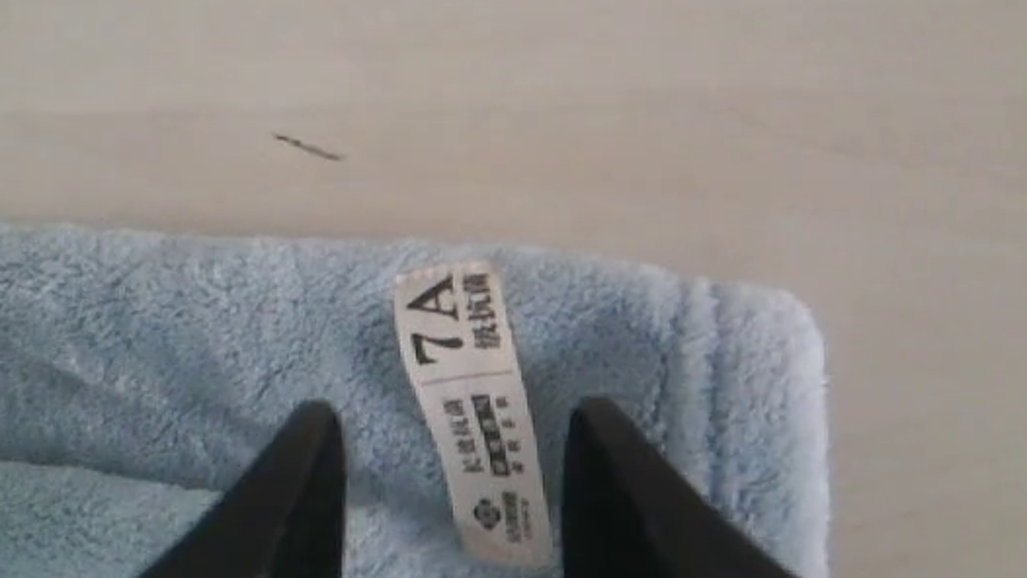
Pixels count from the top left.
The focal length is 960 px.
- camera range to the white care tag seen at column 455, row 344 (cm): 17.4
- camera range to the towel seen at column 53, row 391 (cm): 21.8
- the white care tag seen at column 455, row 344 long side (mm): 59
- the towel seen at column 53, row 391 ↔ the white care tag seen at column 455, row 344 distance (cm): 10.2
